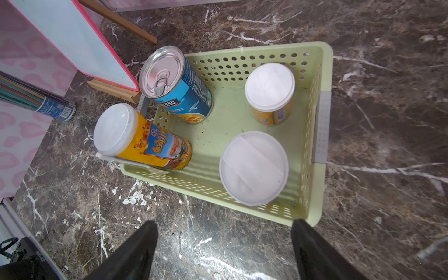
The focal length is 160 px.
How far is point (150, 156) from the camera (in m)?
0.232
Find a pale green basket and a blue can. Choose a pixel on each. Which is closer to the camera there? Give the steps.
Pale green basket: at (224, 67), depth ≈ 27.7 cm
Blue can: at (170, 82), depth ≈ 23.7 cm
Compare the depths: 23.7 < 27.7
Closer: blue can
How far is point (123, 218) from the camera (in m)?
0.339
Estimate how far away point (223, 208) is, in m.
0.272
